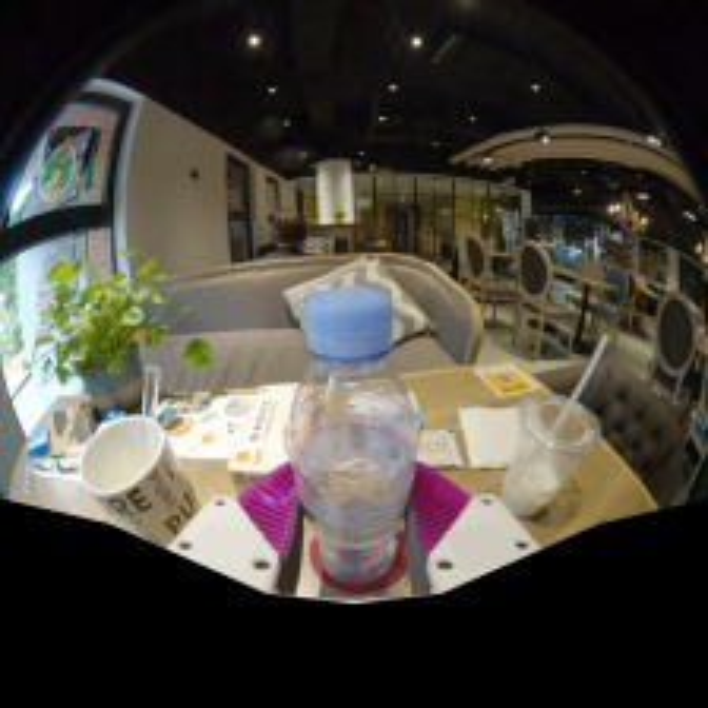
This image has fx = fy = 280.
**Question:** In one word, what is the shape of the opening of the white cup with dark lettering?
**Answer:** Round

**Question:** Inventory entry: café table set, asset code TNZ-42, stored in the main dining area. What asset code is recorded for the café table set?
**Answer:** The recorded asset code is TNZ-42.

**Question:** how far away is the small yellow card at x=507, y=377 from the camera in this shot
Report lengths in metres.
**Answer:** It's about 0.453 m away.

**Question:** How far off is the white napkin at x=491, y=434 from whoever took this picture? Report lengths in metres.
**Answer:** Maybe 0.321 m.

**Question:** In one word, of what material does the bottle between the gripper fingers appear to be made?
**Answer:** Plastic

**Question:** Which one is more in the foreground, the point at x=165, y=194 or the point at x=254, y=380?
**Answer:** The point at x=254, y=380 sits closer.

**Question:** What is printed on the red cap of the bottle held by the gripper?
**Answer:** The cap is blue, not red.

